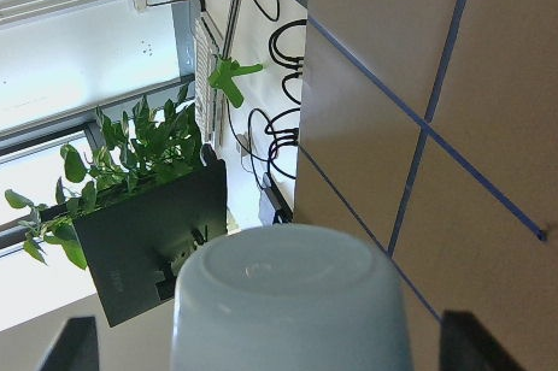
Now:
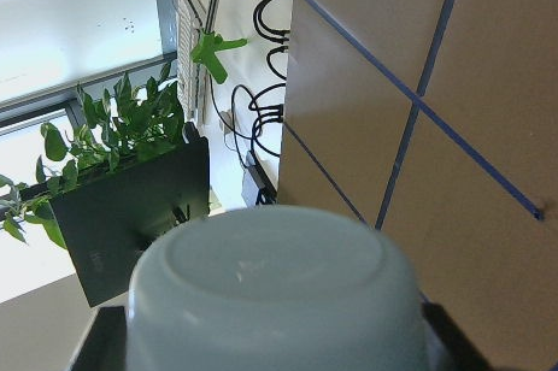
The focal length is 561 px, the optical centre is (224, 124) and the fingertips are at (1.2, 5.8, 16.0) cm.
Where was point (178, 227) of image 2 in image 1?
[209, 242]
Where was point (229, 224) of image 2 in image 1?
[253, 239]
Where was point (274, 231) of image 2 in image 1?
[289, 244]
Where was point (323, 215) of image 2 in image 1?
[329, 232]
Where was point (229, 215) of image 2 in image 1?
[249, 232]
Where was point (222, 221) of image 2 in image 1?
[246, 236]
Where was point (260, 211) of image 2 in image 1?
[277, 229]
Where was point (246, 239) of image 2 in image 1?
[267, 250]
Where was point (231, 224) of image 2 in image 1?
[255, 239]
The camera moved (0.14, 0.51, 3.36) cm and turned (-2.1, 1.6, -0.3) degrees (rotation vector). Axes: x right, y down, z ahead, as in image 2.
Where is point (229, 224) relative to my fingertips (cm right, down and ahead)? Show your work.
In image 1: (253, 239)
Lens distortion: small
With the camera's turn undone = (253, 239) rotated by (2.1, -1.6, 0.3) degrees = (237, 218)
Parallax in x = 237 - 229 = 8 px, too small to triangulate
Depth ≈ 14.7 cm
Right of the camera = (x - centre x) · depth / focal length = (229 - 224) · 14.7 / 561 = 0.1 cm
Down from the camera = (y - centre y) · depth / focal length = (224 - 124) · 14.7 / 561 = 2.6 cm
Offset = (right, down, depth) - fingertips = (0.1, 2.6, 14.7) - (1.2, 5.8, 16.0) = (-1.1, -3.2, -1.3) cm
Between the fingers? no
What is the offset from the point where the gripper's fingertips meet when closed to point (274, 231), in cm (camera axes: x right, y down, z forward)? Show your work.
In image 1: (289, 244)
Lens distortion: small
With the camera's turn undone = (289, 244) rotated by (2.1, -1.6, 0.3) degrees = (272, 223)
Parallax in y = 223 - 231 = -8 px, too small to triangulate
Depth ≈ 14.4 cm
Right of the camera = (x - centre x) · depth / focal length = (274 - 224) · 14.4 / 561 = 1.3 cm
Down from the camera = (y - centre y) · depth / focal length = (231 - 124) · 14.4 / 561 = 2.7 cm
Offset = (right, down, depth) - fingertips = (1.3, 2.7, 14.4) - (1.2, 5.8, 16.0) = (0.1, -3.1, -1.6) cm
Between the fingers? no
